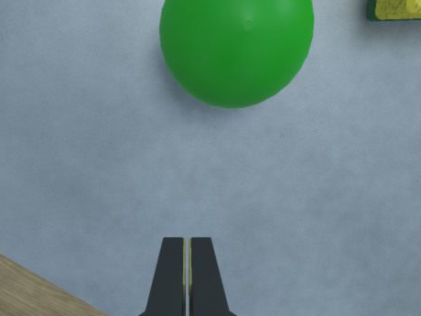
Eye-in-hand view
[request] Where along the depth axis is the ball at (236,25), counting from the camera in centimeters? Answer in JSON.
[reply] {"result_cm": 8.7}
[request] Where along the depth axis is the surface at (22,154), counting from the camera in centimeters? Answer in JSON.
[reply] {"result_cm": 15.1}
[request] Where along the depth axis is the surface at (392,237), counting from the camera in centimeters? Answer in JSON.
[reply] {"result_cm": 18.3}
[request] Where along the depth axis is the surface at (55,101), counting from the camera in centimeters? Answer in JSON.
[reply] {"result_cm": 14.4}
